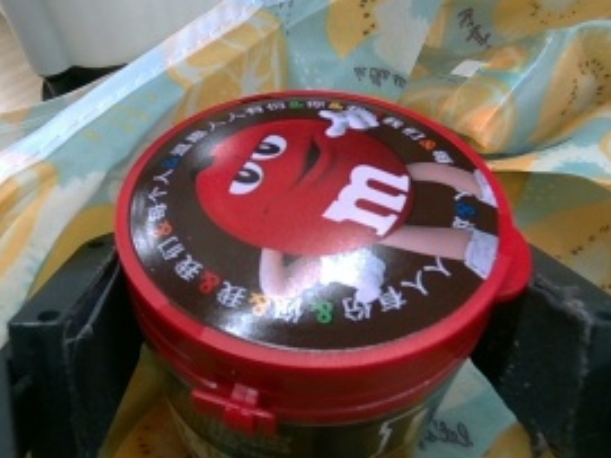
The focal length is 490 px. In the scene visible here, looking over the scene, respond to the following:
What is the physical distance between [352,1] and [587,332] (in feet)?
0.370

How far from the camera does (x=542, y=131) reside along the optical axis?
0.181 metres

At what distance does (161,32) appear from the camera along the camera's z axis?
165 mm

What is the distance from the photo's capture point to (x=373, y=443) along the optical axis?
0.248 feet

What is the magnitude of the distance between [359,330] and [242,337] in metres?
0.015

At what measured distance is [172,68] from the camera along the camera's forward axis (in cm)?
12.4

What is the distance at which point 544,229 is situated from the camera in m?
0.159

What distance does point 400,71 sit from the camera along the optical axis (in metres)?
0.159

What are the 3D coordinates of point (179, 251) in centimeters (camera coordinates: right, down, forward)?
(-1.9, 0.3, 7.0)

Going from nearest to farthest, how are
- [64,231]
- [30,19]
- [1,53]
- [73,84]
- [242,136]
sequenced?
[242,136], [64,231], [30,19], [73,84], [1,53]

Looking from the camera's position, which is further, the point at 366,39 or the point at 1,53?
the point at 1,53

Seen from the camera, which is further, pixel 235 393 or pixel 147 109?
pixel 147 109

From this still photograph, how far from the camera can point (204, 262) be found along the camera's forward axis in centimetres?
6.9

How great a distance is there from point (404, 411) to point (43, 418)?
5.2cm

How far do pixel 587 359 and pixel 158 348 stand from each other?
60 mm

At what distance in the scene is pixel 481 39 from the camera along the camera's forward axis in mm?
196

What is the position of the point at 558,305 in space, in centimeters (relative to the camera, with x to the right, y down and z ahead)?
(3.6, 1.1, 7.4)
